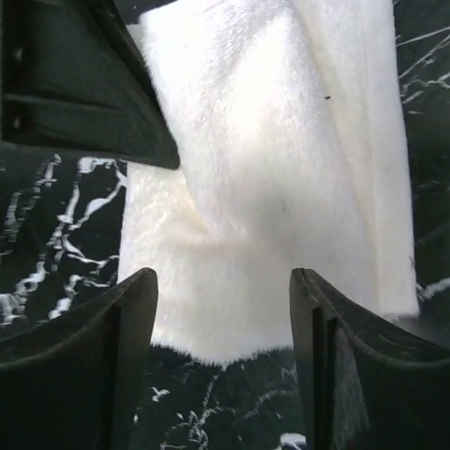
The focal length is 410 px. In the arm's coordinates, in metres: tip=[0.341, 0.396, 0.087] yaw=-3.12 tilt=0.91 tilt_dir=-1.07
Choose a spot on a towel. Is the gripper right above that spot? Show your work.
Towel: pixel (284, 197)
Spot straight below the gripper: (279, 256)
Error right in the image: about 0.005 m
Error up in the image: about 0.028 m
Image right, in the arm's axes = (cos(yaw), sin(yaw)) = (cos(-3.12), sin(-3.12)) = (-1.000, -0.022)
Image up, in the arm's axes = (-sin(yaw), cos(yaw)) = (0.022, -1.000)
Move = error right * image right + error up * image up = 0.005 * (-1.000, -0.022) + 0.028 * (0.022, -1.000) = (-0.004, -0.028) m
New position = tip + move = (0.341, 0.396) + (-0.004, -0.028) = (0.337, 0.368) m
Length of the move = sqrt((-0.004)^2 + (-0.028)^2) = 0.028 m
Lined up (within 0.02 m)? 0.028 >= 0.02, so no
